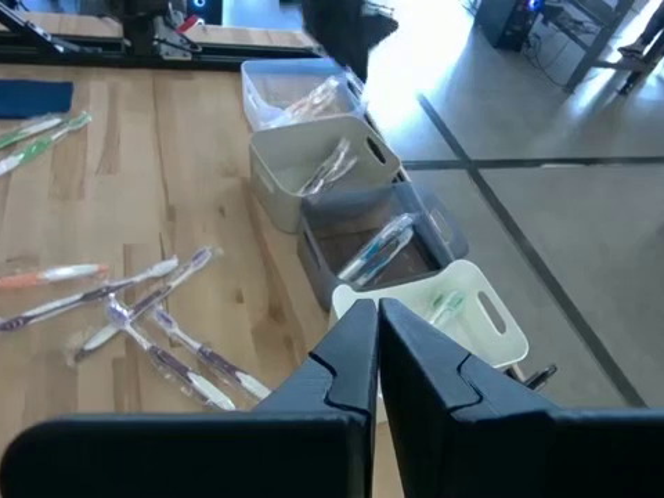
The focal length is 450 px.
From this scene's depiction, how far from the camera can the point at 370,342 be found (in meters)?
0.080

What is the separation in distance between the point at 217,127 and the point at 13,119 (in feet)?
0.954

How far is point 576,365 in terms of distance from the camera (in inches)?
63.73

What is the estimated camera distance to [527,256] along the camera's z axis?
1.954m

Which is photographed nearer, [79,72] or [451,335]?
[451,335]

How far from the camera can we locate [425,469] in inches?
2.83

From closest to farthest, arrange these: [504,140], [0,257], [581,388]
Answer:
[0,257], [581,388], [504,140]

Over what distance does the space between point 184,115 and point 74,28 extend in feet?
1.036

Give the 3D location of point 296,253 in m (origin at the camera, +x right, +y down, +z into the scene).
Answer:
(-0.047, 0.006, 0.608)

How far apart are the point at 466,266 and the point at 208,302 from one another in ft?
1.025

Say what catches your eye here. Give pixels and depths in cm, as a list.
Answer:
- white bin (458, 311): 56.0 cm

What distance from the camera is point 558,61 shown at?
3.245 meters

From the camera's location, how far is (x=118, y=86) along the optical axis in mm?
764

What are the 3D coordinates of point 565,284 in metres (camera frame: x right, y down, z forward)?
(0.991, 0.149, 1.883)

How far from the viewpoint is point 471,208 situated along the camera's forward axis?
209.0 cm

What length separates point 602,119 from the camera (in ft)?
9.785

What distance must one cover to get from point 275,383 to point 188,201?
0.289 meters

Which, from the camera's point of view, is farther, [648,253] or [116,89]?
[648,253]
